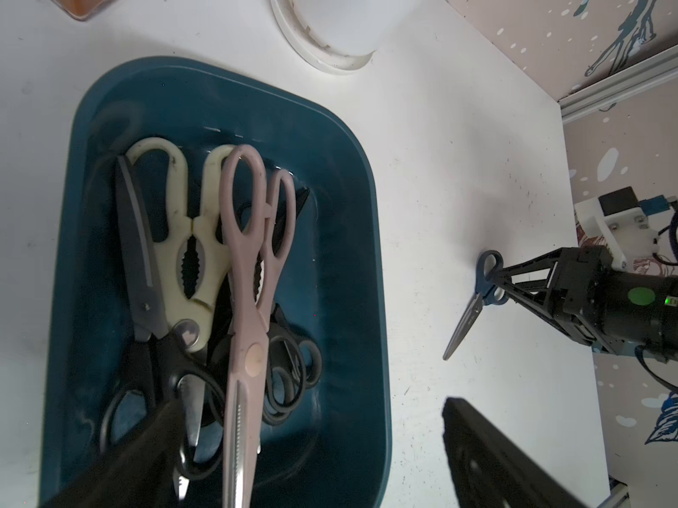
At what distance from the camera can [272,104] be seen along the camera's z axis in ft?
0.56

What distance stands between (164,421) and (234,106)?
156 mm

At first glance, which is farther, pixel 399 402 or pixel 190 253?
pixel 399 402

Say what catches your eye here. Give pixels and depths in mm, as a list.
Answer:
- storage box [369, 247]: 197 mm

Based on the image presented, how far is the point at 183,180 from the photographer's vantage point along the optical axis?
16.7 cm

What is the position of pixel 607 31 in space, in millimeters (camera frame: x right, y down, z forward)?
(507, -396, 580)

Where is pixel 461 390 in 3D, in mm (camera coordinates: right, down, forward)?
(137, 145, 340)

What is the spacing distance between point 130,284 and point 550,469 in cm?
56.6

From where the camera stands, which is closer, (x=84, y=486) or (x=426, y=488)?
(x=84, y=486)

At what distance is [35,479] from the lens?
13.1 cm

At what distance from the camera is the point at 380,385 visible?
0.611ft

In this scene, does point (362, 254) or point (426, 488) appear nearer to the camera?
point (362, 254)

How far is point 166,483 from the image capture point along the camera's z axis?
81 mm

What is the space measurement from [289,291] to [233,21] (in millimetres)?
214

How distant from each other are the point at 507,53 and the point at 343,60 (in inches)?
19.46

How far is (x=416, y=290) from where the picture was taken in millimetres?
316

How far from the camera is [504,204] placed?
0.46 metres

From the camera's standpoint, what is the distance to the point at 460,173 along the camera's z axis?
399 mm
